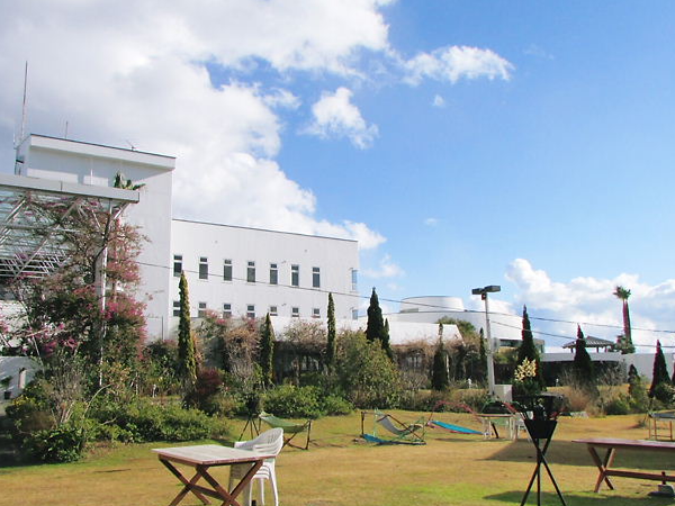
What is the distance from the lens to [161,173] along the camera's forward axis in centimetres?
3716

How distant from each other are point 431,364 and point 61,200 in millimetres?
21225

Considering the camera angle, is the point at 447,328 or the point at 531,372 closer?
the point at 531,372

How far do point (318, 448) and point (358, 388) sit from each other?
974 centimetres

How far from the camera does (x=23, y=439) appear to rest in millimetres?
13570

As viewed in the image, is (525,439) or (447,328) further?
(447,328)

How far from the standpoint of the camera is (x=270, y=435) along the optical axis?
7595 millimetres

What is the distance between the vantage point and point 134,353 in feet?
55.2

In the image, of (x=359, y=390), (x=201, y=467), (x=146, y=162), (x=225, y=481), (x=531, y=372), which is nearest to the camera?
(x=201, y=467)

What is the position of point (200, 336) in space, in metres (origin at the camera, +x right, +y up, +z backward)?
(-7.25, -4.45, -33.15)

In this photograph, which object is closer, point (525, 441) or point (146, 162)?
point (525, 441)

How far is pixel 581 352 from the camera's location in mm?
33644

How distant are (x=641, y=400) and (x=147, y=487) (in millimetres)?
24179

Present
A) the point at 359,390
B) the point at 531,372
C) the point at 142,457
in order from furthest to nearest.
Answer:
the point at 531,372, the point at 359,390, the point at 142,457

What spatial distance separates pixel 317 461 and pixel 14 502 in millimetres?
5678

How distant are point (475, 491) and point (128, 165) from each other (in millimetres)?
32412

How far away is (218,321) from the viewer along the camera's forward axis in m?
33.5

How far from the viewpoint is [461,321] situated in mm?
47841

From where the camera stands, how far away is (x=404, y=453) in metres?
13.4

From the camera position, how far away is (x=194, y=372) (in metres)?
25.6

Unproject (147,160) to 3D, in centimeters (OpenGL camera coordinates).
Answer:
(-1104, 539, -3663)

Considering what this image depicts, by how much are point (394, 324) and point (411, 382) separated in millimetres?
12345

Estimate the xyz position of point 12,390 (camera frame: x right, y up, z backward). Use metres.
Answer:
(-14.67, -6.23, -27.96)
